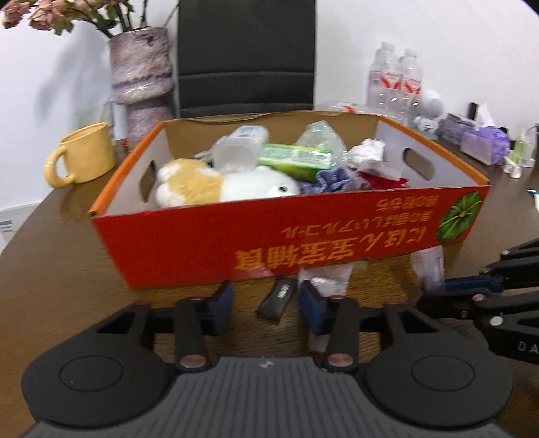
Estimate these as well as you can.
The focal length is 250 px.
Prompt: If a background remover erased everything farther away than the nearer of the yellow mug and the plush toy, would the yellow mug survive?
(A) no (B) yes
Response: A

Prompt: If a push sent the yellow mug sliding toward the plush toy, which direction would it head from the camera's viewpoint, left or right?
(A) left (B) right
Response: B

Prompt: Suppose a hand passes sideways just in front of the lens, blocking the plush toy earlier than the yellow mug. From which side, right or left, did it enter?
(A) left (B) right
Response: B

